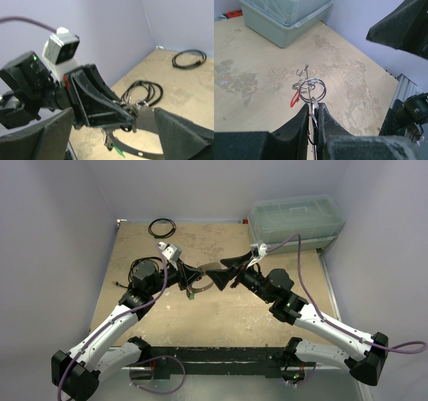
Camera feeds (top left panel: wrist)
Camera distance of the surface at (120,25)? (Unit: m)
approx. 0.778 metres
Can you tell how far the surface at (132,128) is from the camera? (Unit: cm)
approx. 24.2 centimetres
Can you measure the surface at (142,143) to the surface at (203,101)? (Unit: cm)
approx. 25.8 centimetres
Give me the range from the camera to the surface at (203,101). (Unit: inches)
approx. 19.1 inches
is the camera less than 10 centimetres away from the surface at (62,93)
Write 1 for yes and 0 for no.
0
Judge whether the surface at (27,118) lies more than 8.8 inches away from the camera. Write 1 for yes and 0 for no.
1
